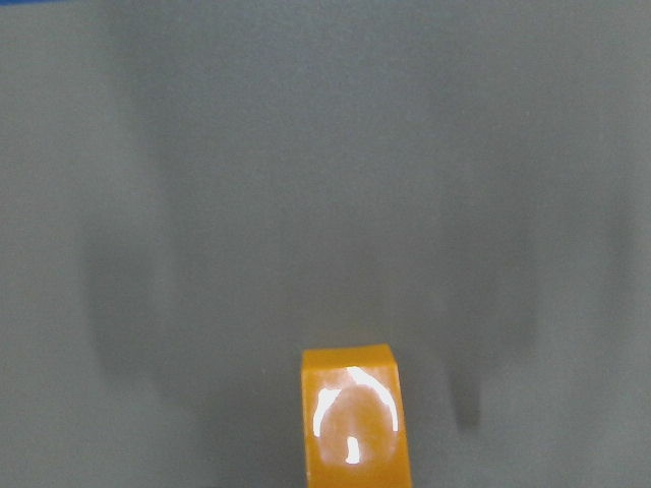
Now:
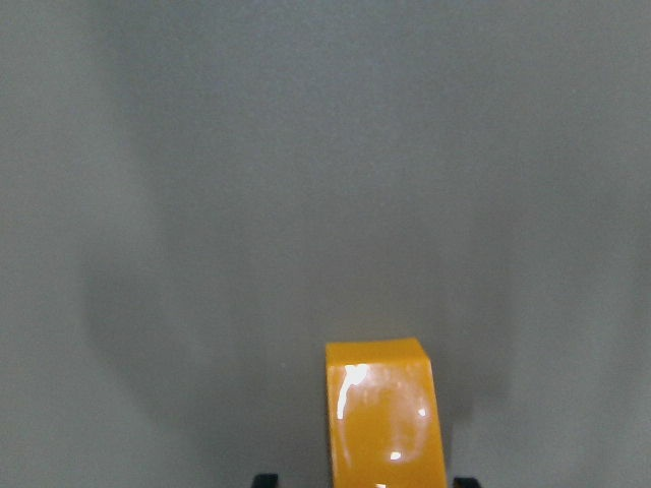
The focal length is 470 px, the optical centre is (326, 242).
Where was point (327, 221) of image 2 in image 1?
[305, 233]
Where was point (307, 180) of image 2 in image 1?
[286, 194]
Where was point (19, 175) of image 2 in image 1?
[19, 190]
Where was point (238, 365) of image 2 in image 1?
[221, 370]
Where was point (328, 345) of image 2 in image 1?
[305, 350]
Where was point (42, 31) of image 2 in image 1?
[42, 57]
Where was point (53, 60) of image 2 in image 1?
[52, 84]
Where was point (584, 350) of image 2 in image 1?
[555, 358]
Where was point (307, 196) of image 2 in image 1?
[286, 210]
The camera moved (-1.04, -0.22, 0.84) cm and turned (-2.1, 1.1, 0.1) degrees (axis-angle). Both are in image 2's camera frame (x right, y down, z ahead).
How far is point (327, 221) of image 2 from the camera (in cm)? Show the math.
Match in image 1: (305, 233)
Lens distortion: small
With the camera's turn undone = (305, 233) rotated by (2.1, -1.1, -0.1) degrees = (296, 216)
Shift in x = 296 - 327 = -31 px
Pixels from centre = 296 - 326 = -30 px
Depth = (focal length * move right - pixels from centre * move ahead) / shift = (470 * (-1.04) - (-30) * 0.84) / (-31) = (-488.8 - (-25.2)) / (-31) = -463.6 / (-31) = 15.0 cm
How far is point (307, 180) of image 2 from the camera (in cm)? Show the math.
Match in image 1: (286, 194)
Lens distortion: small
With the camera's turn undone = (286, 194) rotated by (2.1, -1.1, -0.1) degrees = (277, 176)
Shift in x = 277 - 307 = -30 px
Pixels from centre = 277 - 326 = -49 px
Depth = (focal length * move right - pixels from centre * move ahead) / shift = (470 * (-1.04) - (-49) * 0.84) / (-30) = (-488.8 - (-41.16)) / (-30) = -447.64 / (-30) = 14.9 cm
